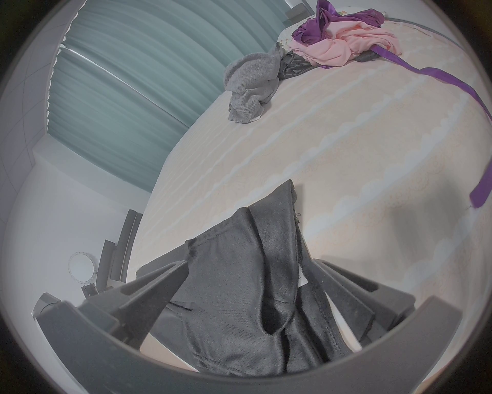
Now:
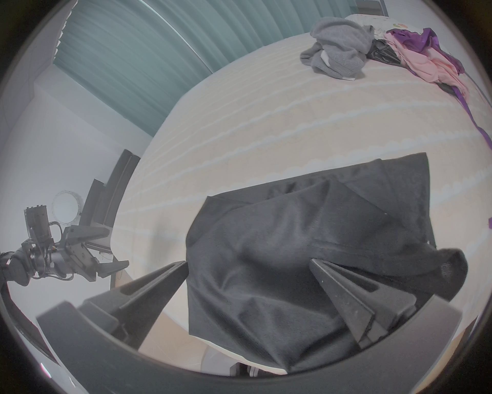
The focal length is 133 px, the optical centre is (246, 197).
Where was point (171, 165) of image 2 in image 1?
[156, 226]
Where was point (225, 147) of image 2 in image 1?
[180, 210]
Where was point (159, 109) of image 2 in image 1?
[152, 169]
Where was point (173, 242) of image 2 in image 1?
hidden
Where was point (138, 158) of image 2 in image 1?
[141, 214]
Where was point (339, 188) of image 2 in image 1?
[217, 239]
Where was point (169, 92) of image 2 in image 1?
[157, 152]
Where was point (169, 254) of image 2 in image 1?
hidden
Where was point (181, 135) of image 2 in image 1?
[162, 199]
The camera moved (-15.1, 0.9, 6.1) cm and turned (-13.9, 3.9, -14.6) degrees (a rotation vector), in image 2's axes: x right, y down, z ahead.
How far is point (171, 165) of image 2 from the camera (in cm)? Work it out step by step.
Same point in image 1: (156, 226)
Lens distortion: too large to triangulate
Depth by eye ≈ 37.0 cm
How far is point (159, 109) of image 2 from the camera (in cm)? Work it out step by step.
Same point in image 1: (152, 169)
Lens distortion: too large to triangulate
Depth by eye ≈ 148.4 cm
